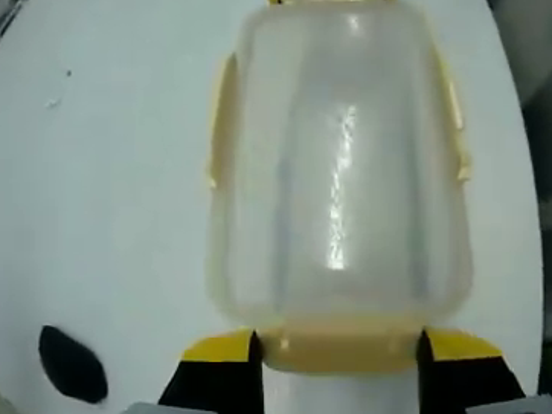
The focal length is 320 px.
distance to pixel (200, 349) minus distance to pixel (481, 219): -12.5 centimeters.
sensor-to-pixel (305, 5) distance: 16.8 centimeters.
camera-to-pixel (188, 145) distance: 30.1 centimeters.
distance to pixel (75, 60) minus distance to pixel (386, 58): 24.3 centimeters.
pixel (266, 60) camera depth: 18.0 centimeters.
